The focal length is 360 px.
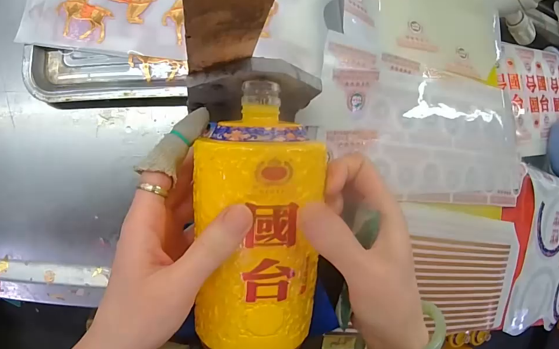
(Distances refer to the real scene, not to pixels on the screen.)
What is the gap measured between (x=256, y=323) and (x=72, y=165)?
0.758 feet

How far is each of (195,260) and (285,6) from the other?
27.6 centimetres

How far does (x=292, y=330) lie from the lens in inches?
8.93

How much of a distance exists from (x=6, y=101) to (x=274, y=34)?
0.287m

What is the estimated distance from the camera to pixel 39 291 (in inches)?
11.50

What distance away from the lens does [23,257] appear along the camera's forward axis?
0.289 m

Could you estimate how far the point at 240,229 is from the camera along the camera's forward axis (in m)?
0.195

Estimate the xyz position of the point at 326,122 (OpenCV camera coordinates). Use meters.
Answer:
(0.046, -0.050, 0.344)

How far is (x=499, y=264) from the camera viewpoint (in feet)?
1.330

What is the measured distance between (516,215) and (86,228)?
20.78 inches

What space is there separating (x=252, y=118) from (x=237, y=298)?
11.5 cm

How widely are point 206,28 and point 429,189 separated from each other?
0.303 meters

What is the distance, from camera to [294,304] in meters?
0.221

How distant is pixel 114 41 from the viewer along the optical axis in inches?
12.20

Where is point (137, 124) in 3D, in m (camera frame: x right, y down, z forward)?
(-0.133, -0.049, 0.319)

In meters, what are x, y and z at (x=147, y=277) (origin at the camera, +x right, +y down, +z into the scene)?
(-0.071, 0.057, 0.181)

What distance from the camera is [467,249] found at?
389mm

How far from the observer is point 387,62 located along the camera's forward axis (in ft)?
1.176
